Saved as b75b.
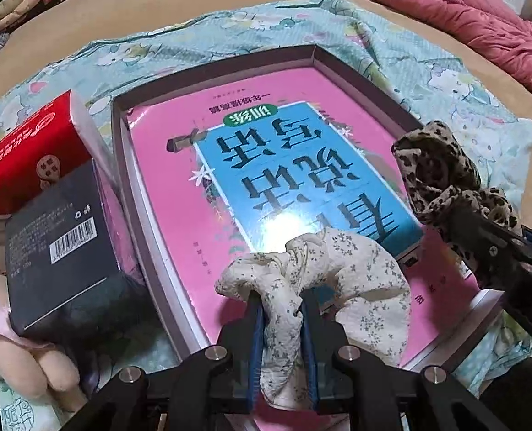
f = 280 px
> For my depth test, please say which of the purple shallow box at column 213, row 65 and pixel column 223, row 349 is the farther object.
the purple shallow box at column 213, row 65
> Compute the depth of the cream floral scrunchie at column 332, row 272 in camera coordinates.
0.121m
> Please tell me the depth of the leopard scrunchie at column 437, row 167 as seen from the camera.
0.123m
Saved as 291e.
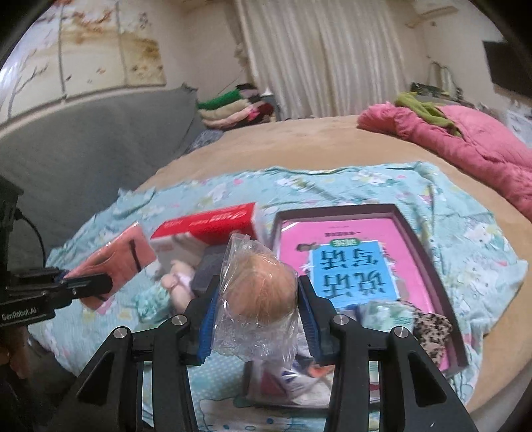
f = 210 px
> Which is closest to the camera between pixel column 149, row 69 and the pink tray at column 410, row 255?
the pink tray at column 410, row 255
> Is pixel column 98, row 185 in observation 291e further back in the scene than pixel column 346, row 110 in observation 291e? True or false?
false
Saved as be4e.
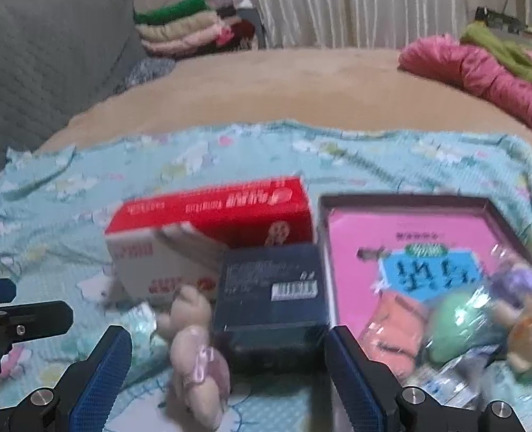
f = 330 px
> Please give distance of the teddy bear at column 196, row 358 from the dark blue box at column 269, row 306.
0.058m
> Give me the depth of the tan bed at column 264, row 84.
0.937m
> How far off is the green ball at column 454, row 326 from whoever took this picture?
0.196m
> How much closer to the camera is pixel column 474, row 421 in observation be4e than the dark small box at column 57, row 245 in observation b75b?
0.045m
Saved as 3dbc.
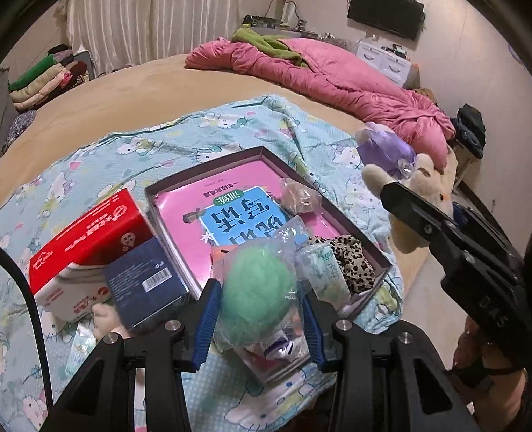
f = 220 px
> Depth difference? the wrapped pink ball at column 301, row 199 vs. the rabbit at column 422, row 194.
0.190m
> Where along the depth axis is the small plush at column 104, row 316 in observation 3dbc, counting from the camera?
0.151m
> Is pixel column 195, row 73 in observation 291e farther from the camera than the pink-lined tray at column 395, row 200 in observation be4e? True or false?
true
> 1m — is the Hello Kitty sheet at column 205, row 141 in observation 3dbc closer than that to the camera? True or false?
true
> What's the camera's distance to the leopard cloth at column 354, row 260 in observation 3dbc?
0.247m
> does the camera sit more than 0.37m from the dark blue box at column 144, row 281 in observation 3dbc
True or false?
false
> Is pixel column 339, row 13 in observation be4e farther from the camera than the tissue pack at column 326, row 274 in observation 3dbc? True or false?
true
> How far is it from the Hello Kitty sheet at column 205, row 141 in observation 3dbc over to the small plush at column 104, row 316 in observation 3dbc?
0.391m
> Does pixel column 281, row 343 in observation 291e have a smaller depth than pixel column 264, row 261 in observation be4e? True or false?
true
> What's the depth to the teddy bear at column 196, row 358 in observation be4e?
0.186m
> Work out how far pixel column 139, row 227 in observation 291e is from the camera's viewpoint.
0.164m
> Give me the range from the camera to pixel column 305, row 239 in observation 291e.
0.330m
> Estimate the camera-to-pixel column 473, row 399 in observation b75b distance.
0.046m
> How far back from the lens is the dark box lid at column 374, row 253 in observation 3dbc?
0.272m
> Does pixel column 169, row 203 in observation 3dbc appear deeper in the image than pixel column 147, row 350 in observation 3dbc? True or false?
true
